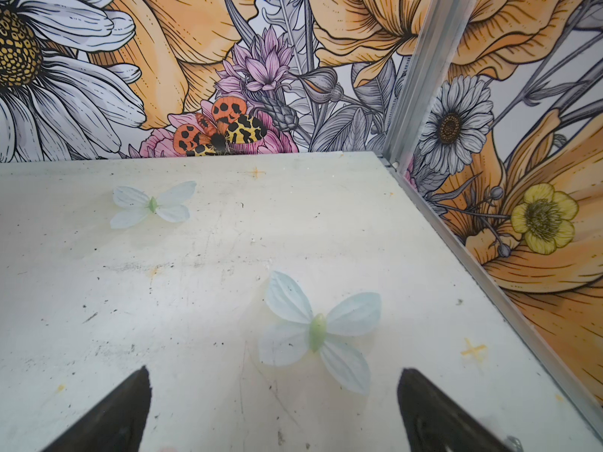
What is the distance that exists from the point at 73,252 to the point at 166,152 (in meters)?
0.226

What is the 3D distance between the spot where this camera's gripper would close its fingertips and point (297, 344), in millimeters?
108

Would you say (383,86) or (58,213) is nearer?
(58,213)

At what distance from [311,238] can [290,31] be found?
10.54 inches

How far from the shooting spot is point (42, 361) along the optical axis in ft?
0.524

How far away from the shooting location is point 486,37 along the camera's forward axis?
13.33 inches

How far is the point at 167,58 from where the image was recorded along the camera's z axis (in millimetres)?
333

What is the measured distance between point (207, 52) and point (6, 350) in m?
0.365

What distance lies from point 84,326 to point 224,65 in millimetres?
340

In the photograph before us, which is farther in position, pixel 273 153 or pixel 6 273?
pixel 273 153

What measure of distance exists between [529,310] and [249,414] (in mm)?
313

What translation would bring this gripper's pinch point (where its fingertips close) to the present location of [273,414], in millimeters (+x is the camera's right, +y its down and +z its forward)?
(-7, 60, 68)

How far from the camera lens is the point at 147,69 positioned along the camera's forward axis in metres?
0.335

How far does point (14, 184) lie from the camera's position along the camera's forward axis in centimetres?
29.7

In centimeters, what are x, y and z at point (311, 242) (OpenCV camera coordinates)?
(0.9, 1.8, 27.9)

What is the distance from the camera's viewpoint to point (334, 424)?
0.527ft

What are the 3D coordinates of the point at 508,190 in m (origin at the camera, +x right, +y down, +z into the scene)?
(0.231, -0.037, 0.318)

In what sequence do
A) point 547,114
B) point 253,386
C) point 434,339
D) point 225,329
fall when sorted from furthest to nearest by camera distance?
point 547,114 → point 434,339 → point 225,329 → point 253,386

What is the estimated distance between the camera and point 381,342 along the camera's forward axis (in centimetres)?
20.6

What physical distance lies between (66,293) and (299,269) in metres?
0.210

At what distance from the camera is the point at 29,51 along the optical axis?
0.292 m

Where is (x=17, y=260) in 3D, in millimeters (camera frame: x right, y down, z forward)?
(-278, 31, 216)

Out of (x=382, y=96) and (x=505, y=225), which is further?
(x=382, y=96)

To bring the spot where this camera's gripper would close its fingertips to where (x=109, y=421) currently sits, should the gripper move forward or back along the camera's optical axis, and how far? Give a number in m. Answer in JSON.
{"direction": "back", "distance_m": 0.028}

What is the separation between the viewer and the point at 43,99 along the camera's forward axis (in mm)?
323

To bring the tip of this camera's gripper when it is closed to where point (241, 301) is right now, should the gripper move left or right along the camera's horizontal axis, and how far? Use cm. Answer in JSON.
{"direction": "left", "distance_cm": 4.2}

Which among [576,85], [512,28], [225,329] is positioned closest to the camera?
[225,329]
